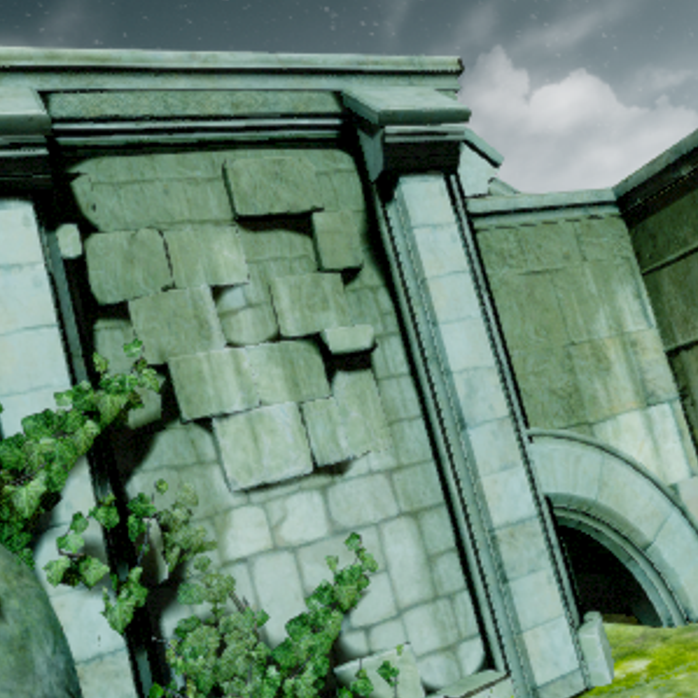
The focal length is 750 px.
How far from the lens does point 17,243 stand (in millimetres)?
5594

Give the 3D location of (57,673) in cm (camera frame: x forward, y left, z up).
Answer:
(477, 182, -205)

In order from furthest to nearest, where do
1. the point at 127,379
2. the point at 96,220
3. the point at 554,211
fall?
1. the point at 554,211
2. the point at 96,220
3. the point at 127,379

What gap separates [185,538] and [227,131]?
3.49 meters

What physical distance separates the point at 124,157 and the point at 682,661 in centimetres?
654

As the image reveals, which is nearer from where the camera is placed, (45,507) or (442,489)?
(45,507)

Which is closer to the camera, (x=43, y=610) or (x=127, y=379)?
(x=43, y=610)

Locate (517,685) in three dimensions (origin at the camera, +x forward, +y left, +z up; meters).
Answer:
(6.14, -1.44, -2.88)

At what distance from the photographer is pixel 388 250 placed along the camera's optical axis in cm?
685

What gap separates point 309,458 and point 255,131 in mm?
2956

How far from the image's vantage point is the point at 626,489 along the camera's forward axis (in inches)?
295

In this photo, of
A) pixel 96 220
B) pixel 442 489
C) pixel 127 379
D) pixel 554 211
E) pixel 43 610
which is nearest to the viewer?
pixel 43 610

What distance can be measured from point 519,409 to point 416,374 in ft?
4.26

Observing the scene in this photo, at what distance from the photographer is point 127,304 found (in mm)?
6099

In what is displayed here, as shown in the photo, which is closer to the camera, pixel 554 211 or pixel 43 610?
pixel 43 610

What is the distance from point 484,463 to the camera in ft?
21.0

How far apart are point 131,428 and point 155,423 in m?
0.18

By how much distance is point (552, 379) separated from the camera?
770 cm

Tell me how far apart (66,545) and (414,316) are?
11.2 ft

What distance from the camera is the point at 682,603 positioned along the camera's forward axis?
24.4ft

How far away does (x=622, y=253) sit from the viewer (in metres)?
8.49

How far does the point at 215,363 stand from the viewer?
6.16m

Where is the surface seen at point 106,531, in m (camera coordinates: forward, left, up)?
(5.33, 1.68, -1.29)
